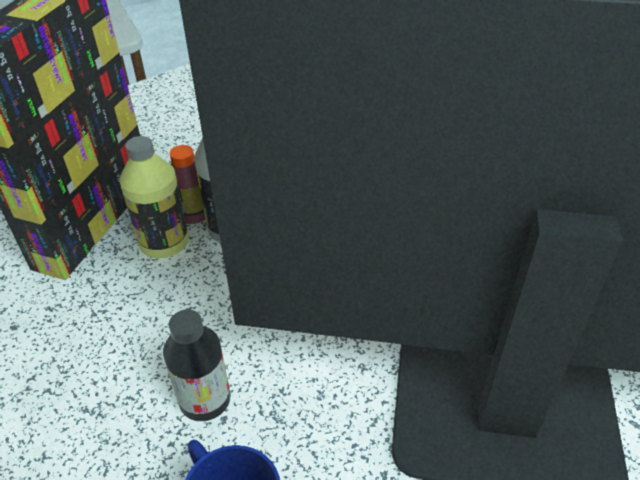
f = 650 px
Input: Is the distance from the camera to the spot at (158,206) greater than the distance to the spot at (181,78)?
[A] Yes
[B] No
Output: B
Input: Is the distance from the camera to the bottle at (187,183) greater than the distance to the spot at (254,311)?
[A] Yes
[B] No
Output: A
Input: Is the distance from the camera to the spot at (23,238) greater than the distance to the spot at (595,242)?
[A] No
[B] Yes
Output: B
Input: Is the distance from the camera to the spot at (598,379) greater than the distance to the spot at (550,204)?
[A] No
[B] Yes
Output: B
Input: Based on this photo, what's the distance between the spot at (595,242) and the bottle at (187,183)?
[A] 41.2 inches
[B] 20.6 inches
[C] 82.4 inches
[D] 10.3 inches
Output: B
